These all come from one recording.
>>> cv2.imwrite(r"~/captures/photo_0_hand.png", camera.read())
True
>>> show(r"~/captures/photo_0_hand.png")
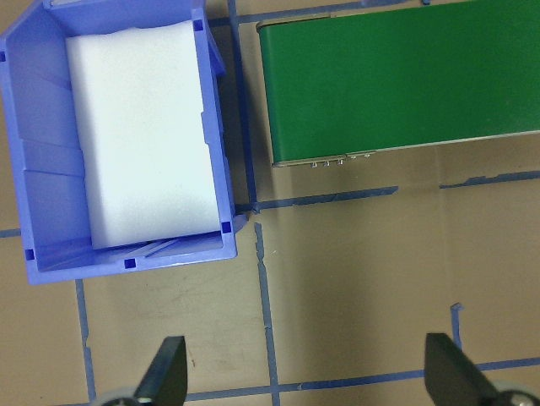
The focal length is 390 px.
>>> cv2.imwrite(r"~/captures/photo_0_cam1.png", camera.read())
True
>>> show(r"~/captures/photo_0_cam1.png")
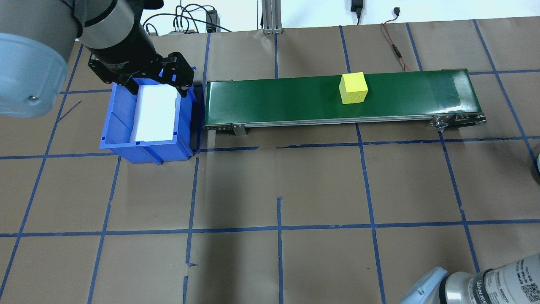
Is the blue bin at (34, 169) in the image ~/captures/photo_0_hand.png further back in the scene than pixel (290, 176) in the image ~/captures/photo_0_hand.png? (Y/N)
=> N.
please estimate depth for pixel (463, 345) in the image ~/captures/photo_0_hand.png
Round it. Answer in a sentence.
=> The z-distance from the camera to pixel (463, 345) in the image ~/captures/photo_0_hand.png is 0.50 m.
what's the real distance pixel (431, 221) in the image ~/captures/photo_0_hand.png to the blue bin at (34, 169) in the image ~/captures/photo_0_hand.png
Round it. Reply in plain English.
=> Straight-line distance, pixel (431, 221) in the image ~/captures/photo_0_hand.png to the blue bin at (34, 169) in the image ~/captures/photo_0_hand.png: 0.46 m.
